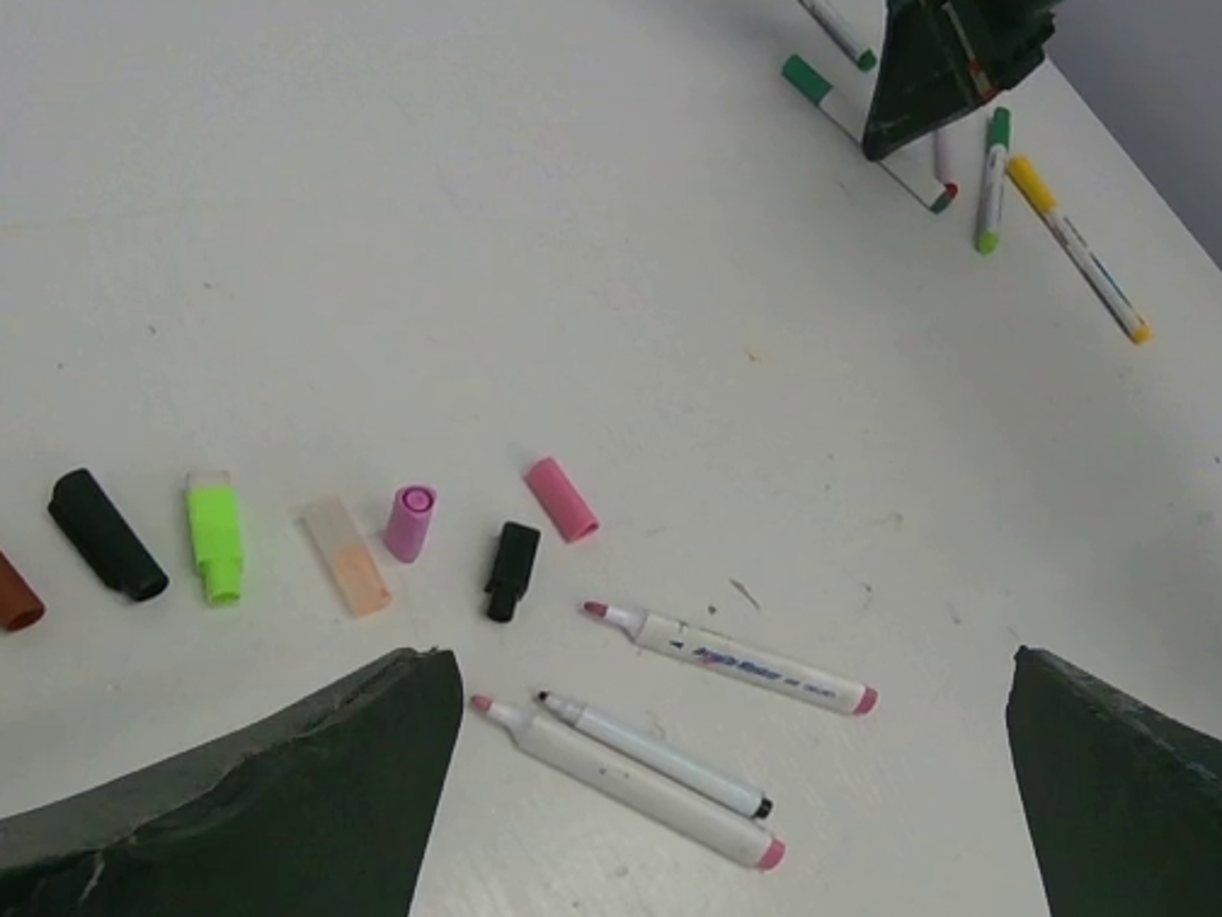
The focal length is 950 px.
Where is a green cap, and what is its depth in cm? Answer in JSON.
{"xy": [808, 81], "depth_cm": 53.4}
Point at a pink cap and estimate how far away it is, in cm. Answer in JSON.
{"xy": [549, 486], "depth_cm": 34.0}
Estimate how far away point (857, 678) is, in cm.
36.4
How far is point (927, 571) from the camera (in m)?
0.405
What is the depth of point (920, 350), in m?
0.472
